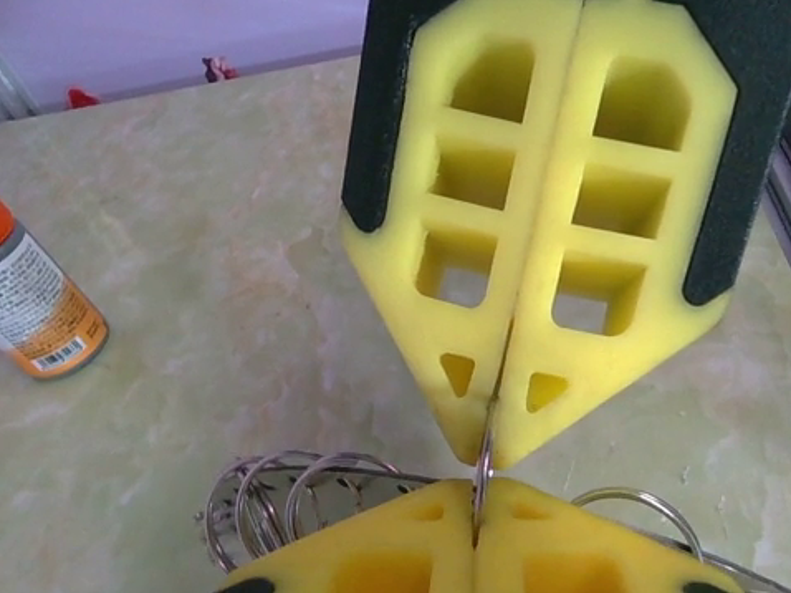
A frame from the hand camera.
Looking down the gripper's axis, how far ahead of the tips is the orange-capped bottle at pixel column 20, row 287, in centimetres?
Close to 22.5 cm.
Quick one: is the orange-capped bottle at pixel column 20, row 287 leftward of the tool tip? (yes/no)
Yes
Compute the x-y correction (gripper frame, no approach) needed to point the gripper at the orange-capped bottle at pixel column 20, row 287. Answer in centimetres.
Shift 24.6 cm left and 10.6 cm down.
